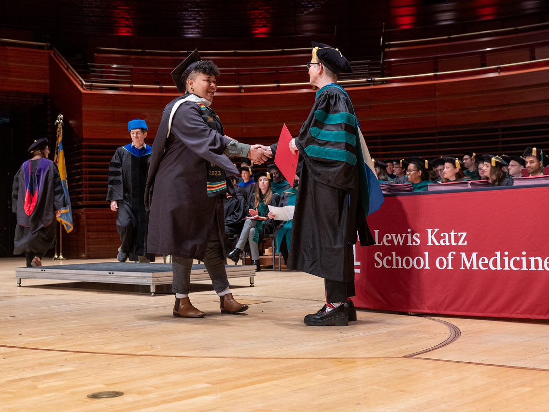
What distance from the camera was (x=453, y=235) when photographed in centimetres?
347

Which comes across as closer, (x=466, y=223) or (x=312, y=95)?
(x=466, y=223)

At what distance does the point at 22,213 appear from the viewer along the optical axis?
713 cm

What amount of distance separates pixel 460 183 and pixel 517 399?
7.05 feet

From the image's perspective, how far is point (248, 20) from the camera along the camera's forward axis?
52.4 ft

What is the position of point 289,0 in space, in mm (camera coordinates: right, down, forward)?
(394, -5415, 15976)

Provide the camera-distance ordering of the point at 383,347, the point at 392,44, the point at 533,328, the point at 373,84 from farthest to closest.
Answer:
the point at 392,44
the point at 373,84
the point at 533,328
the point at 383,347

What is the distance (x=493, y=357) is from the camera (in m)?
2.28

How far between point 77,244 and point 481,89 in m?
8.05

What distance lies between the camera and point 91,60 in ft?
45.6

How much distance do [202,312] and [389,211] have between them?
129 centimetres

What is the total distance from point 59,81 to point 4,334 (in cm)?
979

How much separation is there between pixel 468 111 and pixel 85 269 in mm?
8207

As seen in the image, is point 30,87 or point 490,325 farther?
point 30,87

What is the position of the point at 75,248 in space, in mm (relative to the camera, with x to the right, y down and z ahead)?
(-3801, 801, 11580)

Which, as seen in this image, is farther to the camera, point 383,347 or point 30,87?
point 30,87

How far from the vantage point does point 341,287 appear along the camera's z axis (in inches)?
127

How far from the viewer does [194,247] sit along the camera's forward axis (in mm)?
3478

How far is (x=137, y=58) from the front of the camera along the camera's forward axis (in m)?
13.5

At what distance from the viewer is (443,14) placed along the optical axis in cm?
1540

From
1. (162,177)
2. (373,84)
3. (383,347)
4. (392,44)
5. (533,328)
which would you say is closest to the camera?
(383,347)

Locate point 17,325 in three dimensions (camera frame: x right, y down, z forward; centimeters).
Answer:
(-139, 65, 329)

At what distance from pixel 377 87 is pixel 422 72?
145cm
